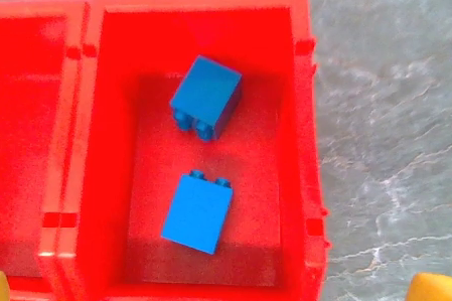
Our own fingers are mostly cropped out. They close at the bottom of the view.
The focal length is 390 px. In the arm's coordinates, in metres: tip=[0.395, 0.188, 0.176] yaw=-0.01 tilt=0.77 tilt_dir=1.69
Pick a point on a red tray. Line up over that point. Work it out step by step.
Red tray: at (36, 154)
Spot straight below the gripper: (238, 276)
Offset right in the image ≈ -0.140 m
Offset up in the image ≈ 0.082 m
Image right, in the arm's axes = (cos(yaw), sin(yaw)) = (cos(-0.01), sin(-0.01)) = (1.000, -0.010)
Image up, in the arm's axes = (-sin(yaw), cos(yaw)) = (0.010, 1.000)
Move = offset right × image right + offset up × image up = -0.140 × (1.000, -0.010) + 0.082 × (0.010, 1.000) = (-0.139, 0.083) m
Target = tip + move = (0.395, 0.188) + (-0.139, 0.083) = (0.256, 0.271) m
Length of the move = √((-0.139)² + 0.083²) = 0.162 m
Already lined up (within 0.02 m)? 0.162 ≥ 0.02, so no
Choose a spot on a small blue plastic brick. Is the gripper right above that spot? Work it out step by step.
Small blue plastic brick: at (206, 97)
Spot straight below the gripper: (238, 276)
Offset right in the image ≈ -0.016 m
Offset up in the image ≈ 0.106 m
Image right, in the arm's axes = (cos(yaw), sin(yaw)) = (cos(-0.01), sin(-0.01)) = (1.000, -0.010)
Image up, in the arm's axes = (-sin(yaw), cos(yaw)) = (0.010, 1.000)
Move = offset right × image right + offset up × image up = -0.016 × (1.000, -0.010) + 0.106 × (0.010, 1.000) = (-0.015, 0.106) m
Target = tip + move = (0.395, 0.188) + (-0.015, 0.106) = (0.380, 0.294) m
Length of the move = √((-0.015)² + 0.106²) = 0.107 m
Lined up (within 0.02 m)? 0.107 ≥ 0.02, so no
